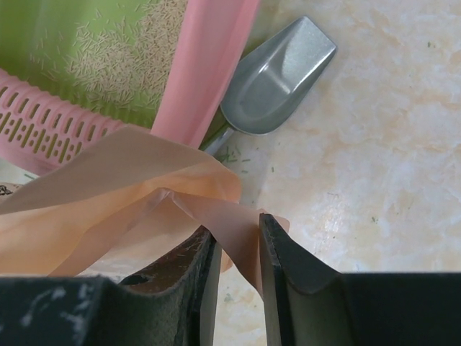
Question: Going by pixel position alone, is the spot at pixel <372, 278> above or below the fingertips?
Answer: below

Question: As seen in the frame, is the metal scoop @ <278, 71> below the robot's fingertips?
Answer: no

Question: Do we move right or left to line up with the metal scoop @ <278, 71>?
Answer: right

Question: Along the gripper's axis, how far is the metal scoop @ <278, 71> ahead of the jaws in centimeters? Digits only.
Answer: 23.2

